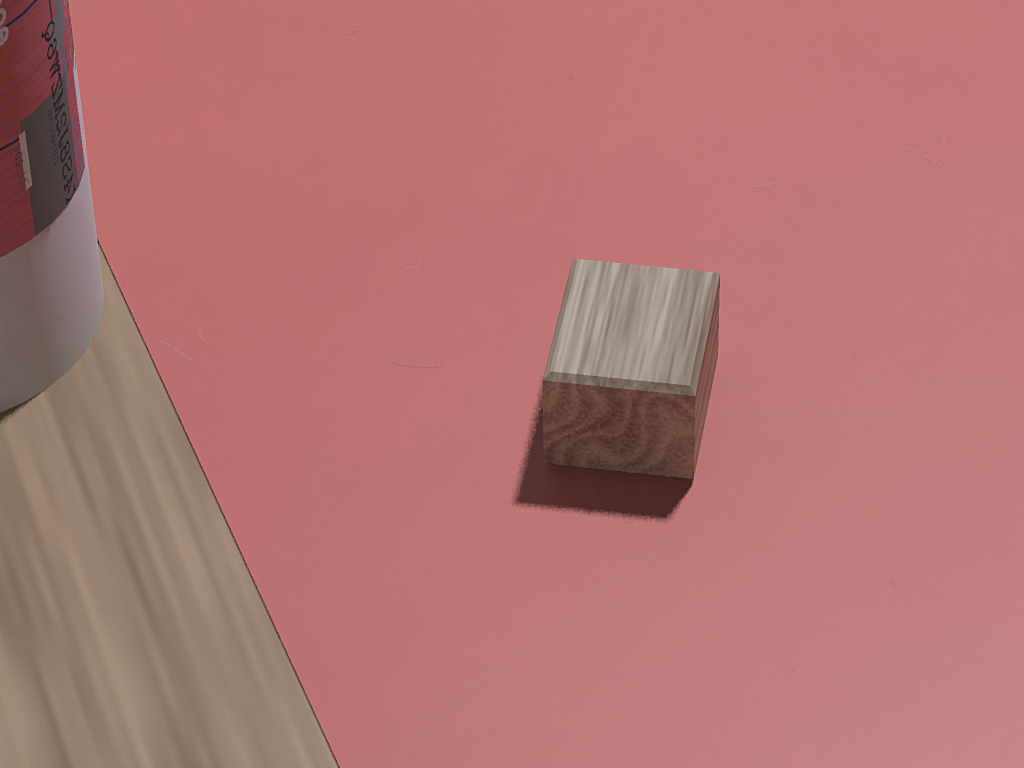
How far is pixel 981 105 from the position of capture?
33.26 inches

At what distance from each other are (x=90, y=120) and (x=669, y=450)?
0.176 meters

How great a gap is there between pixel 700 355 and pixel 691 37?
0.140m

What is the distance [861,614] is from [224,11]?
0.241 m

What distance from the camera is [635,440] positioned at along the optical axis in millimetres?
750

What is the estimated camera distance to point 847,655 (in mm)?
719

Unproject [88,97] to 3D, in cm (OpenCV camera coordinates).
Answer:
(-9.7, -6.6, 85.3)

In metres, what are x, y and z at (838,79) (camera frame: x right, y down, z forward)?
(0.075, -0.070, 0.853)

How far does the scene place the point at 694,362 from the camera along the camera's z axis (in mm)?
744

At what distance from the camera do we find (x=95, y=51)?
866 mm

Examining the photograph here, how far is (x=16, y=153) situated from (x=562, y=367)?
0.382 ft

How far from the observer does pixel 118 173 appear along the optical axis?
83.3 cm

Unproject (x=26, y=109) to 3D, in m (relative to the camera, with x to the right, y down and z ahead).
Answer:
(-0.096, -0.054, 0.736)

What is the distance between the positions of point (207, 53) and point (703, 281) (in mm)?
160

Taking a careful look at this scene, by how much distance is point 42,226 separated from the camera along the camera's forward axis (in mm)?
756

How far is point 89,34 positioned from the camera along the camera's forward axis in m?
0.871

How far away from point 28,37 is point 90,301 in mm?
78

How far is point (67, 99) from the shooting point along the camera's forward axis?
752 mm
